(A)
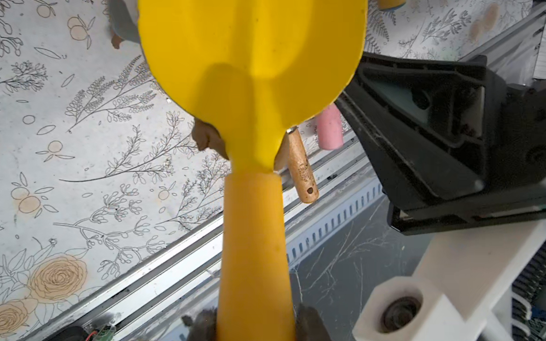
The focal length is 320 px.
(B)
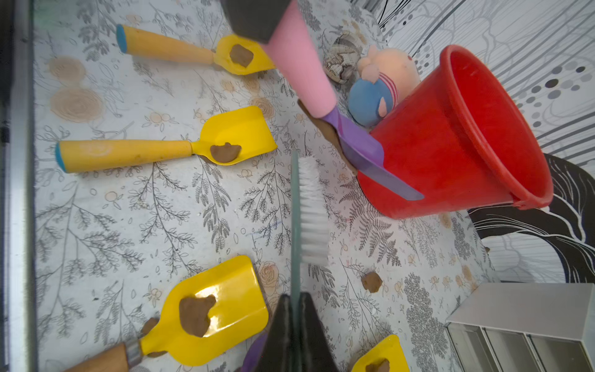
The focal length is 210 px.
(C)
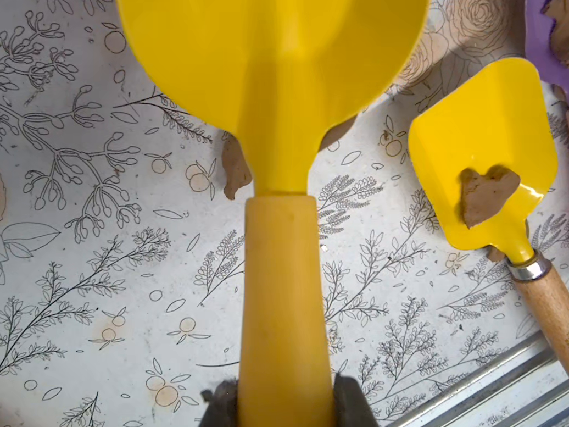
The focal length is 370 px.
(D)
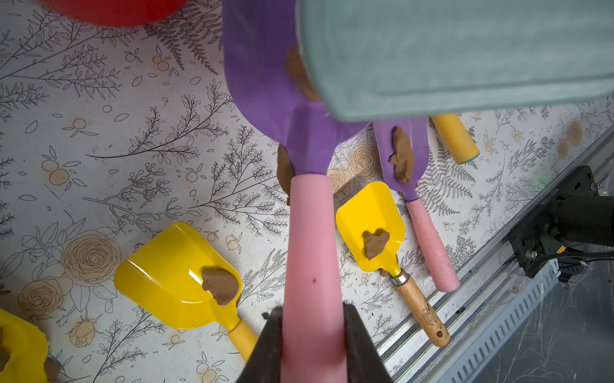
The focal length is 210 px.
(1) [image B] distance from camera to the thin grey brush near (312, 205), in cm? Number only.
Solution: 12.1
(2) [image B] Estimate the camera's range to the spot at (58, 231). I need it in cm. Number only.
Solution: 17.4
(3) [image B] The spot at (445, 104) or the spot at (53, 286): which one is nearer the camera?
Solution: spot at (53, 286)
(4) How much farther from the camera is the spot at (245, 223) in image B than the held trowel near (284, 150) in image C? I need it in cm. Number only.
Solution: 16.7
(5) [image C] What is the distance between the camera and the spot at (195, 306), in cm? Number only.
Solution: 20.1
